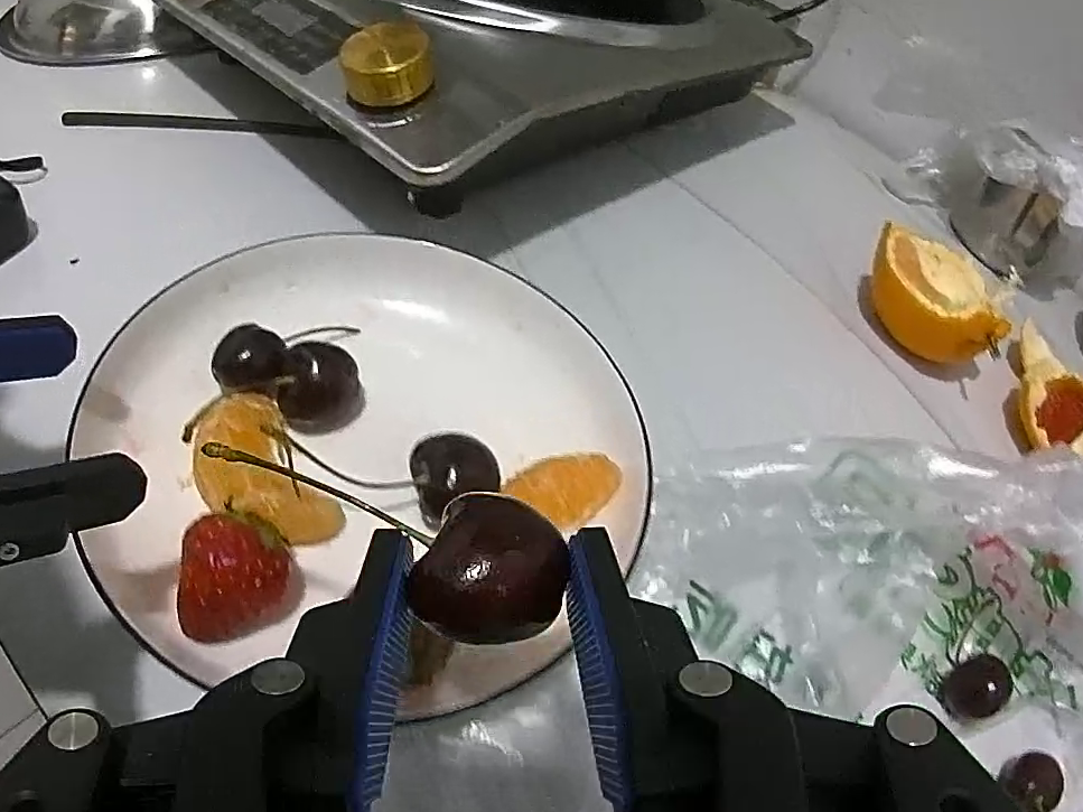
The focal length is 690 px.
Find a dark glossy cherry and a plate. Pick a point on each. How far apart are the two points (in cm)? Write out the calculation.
Dark glossy cherry: pixel (450, 465), depth ≈ 20.6 cm
Plate: pixel (456, 348), depth ≈ 26.7 cm
Difference in the image plane ≈ 3.6 cm
Depth difference = 26.7 − 20.6 = 6.1 cm
Total distance = √(difference in the image plane² + depth difference²) = √(3.6² + 6.1²) = 7.1 cm
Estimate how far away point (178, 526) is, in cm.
19.8
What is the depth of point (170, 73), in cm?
41.8
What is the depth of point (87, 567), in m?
0.157
